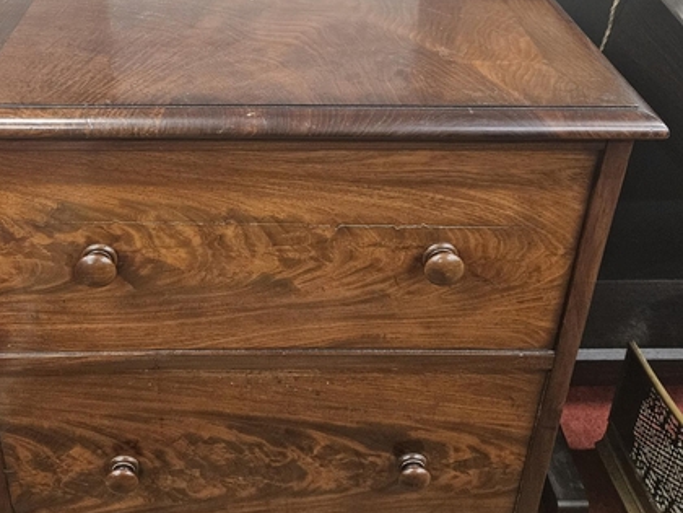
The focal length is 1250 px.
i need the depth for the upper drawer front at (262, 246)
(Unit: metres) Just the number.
1.15
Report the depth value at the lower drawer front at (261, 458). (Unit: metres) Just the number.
1.29
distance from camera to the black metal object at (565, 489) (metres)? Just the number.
1.57
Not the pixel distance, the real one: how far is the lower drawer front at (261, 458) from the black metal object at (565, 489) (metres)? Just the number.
0.47
